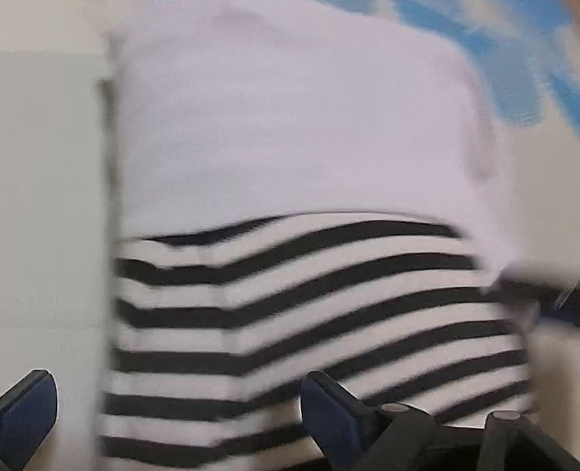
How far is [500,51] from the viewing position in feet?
1.905

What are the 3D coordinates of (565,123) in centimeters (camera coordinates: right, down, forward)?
(37.8, -14.9, 61.0)

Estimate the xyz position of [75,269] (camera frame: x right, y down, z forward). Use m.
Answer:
(-0.095, 0.015, 0.216)

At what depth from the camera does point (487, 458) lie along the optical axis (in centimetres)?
7.9

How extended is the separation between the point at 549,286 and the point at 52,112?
0.851 ft

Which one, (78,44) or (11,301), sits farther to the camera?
(78,44)

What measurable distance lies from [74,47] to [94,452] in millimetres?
219

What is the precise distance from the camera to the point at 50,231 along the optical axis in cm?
21.7

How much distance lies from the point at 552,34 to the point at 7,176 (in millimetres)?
873

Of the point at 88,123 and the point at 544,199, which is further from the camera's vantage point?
the point at 544,199

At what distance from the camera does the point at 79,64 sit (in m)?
0.261

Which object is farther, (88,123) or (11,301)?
(88,123)

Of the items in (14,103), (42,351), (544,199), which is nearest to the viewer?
(42,351)

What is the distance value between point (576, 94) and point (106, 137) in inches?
28.64

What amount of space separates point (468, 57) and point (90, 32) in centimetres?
40.3

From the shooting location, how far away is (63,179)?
0.230 meters

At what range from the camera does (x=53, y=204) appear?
0.222 m

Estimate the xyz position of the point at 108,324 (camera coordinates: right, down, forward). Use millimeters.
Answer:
(-79, 39, 214)

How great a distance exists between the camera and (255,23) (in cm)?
22.4

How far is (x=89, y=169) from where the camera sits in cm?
23.9

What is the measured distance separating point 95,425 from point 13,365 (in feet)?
0.142

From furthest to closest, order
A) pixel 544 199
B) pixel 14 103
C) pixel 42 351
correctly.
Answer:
pixel 544 199 > pixel 14 103 > pixel 42 351

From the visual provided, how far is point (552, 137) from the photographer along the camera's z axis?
55.9 cm
